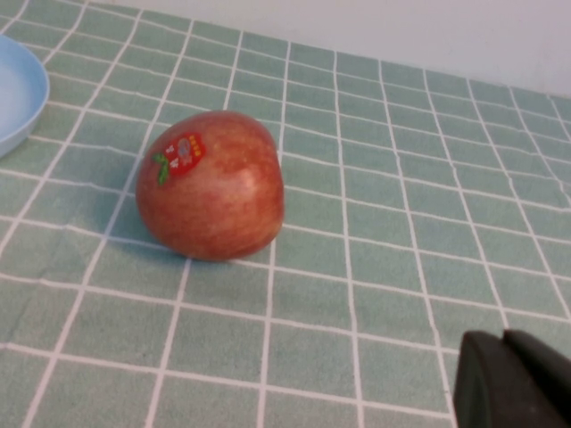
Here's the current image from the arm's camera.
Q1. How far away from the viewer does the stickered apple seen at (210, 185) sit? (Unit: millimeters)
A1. Roughly 280 mm.

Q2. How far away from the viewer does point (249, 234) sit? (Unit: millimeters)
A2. Roughly 297 mm.

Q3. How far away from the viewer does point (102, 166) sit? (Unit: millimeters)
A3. Roughly 368 mm.

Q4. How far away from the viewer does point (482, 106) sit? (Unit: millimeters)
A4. Roughly 567 mm.

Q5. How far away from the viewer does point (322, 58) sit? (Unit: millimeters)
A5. Roughly 559 mm.

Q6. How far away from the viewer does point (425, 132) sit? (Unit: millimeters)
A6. Roughly 500 mm.

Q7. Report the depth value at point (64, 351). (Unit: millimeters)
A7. Roughly 276 mm.

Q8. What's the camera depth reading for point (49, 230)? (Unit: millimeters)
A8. Maybe 322 mm.

